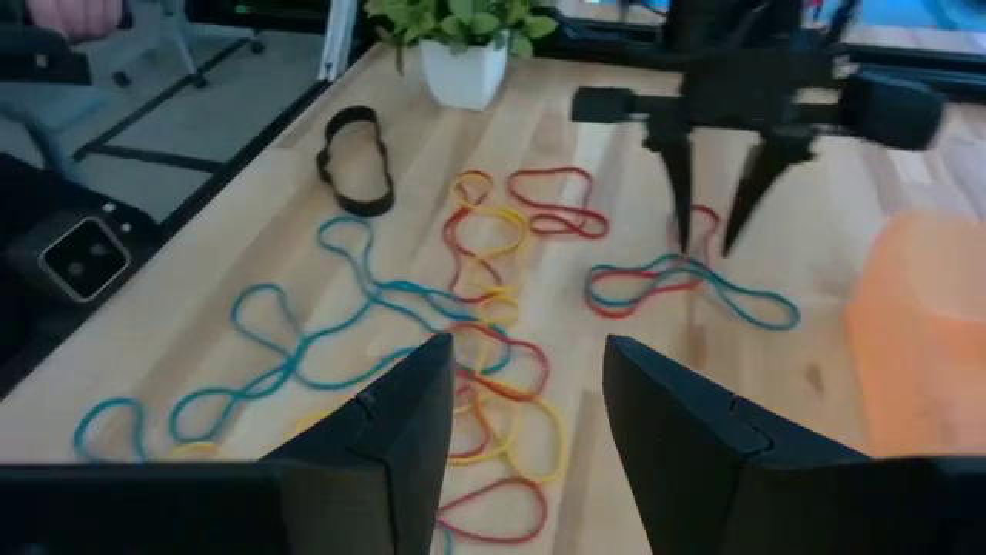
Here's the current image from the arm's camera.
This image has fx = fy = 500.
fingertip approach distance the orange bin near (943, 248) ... 17.7 centimetres
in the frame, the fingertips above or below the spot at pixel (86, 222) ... below
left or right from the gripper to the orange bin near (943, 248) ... right
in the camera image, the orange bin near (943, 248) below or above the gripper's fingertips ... above
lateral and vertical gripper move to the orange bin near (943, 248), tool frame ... right by 24.9 centimetres; down by 3.1 centimetres
